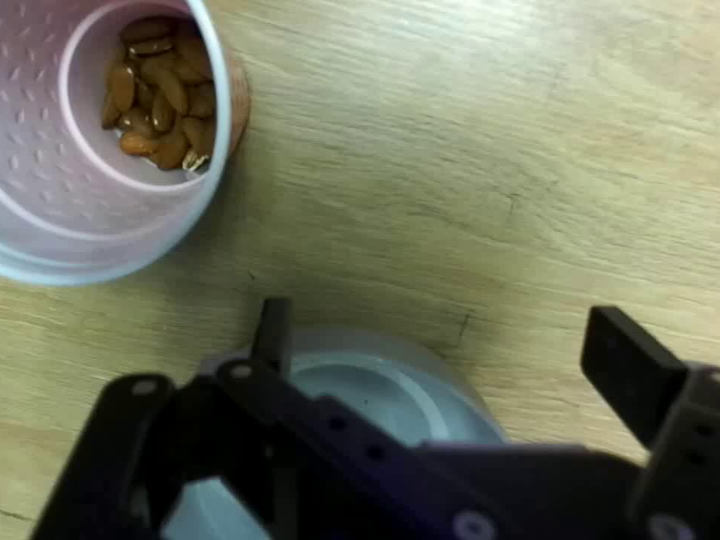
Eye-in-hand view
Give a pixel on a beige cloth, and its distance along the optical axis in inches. not in this picture
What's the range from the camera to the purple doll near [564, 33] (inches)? not in frame
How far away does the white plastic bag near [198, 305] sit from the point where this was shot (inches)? not visible
what's the real distance the spot at pixel [430, 327] to the cup near [5, 151]
(in inches) approximately 7.5 in
